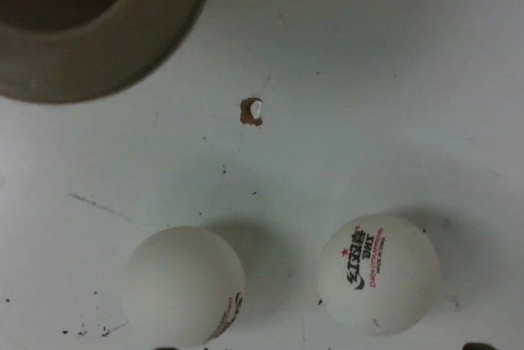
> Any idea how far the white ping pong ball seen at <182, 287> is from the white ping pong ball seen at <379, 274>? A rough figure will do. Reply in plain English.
Approximately 6 centimeters.
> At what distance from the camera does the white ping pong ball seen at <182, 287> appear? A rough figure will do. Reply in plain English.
The white ping pong ball seen at <182, 287> sits about 19 centimeters away.
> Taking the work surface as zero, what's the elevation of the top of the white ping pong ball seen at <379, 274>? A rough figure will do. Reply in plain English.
Its top is 4 centimeters up.
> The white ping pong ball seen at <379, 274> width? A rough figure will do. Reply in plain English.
About 4 centimeters across.
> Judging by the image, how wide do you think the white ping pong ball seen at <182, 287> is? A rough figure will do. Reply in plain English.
4 centimeters or so.
